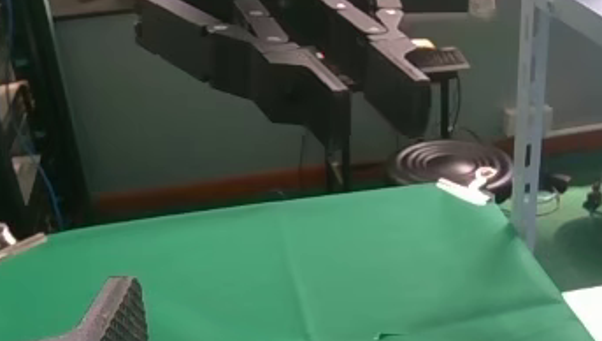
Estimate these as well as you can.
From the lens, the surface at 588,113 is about 2.68 metres away.
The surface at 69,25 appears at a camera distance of 2.29 metres.
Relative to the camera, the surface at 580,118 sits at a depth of 2.68 metres.
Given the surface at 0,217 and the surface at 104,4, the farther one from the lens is the surface at 104,4.
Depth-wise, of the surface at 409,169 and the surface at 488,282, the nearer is the surface at 488,282.
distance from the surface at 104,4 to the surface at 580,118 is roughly 1.62 metres
